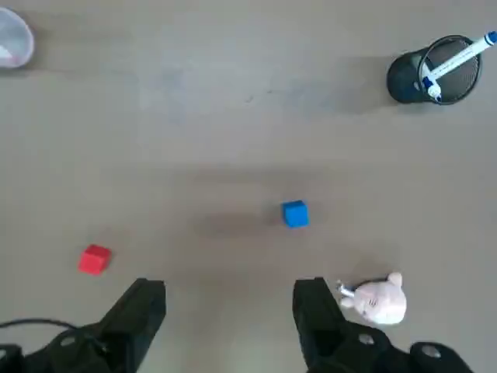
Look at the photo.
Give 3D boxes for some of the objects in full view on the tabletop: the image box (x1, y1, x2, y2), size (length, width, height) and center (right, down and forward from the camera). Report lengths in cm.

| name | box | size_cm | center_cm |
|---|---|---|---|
| black mesh pen holder | [387, 35, 481, 105] | [8.8, 8.8, 9.5] | [27.3, -16.9, 45.5] |
| red cube | [78, 245, 111, 275] | [4.0, 3.7, 3.7] | [-26.2, 12.5, 51.5] |
| blue cube | [282, 200, 308, 228] | [3.9, 3.8, 3.6] | [7.9, 4.7, 52.1] |
| pink plush toy | [337, 273, 407, 325] | [12.1, 6.6, 6.3] | [23.9, 21.1, 55.6] |

